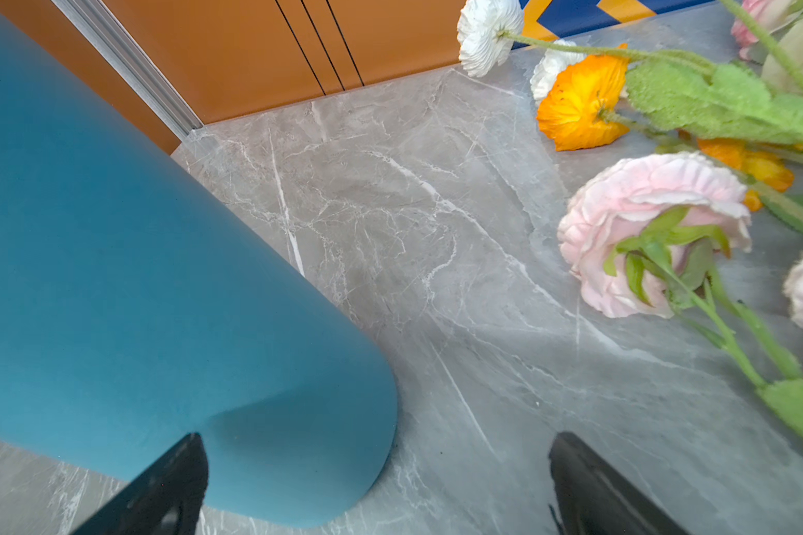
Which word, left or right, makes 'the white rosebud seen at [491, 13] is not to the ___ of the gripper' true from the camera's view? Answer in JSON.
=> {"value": "left"}
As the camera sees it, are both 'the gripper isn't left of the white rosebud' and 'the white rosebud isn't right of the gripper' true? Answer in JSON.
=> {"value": "no"}
